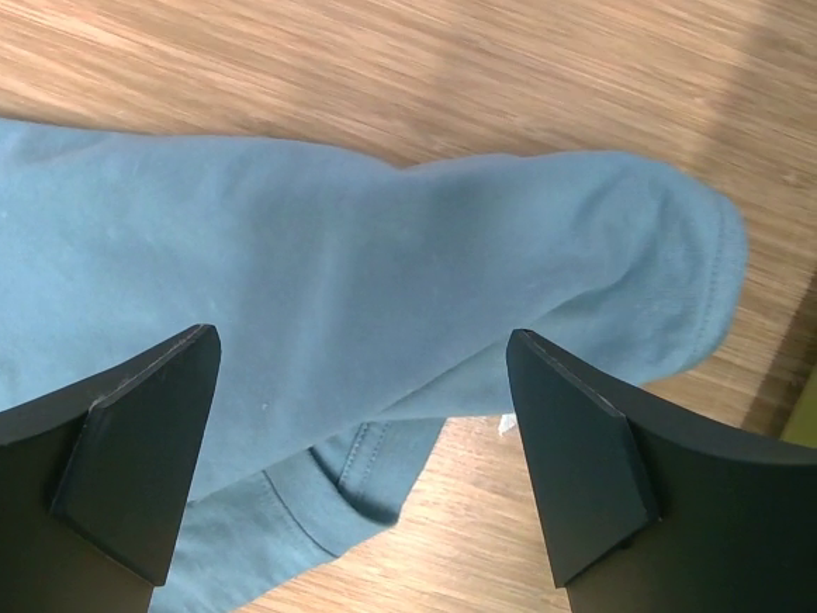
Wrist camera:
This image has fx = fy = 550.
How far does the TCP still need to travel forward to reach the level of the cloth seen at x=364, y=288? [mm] 42 mm.
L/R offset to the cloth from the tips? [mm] Right: 1 mm.
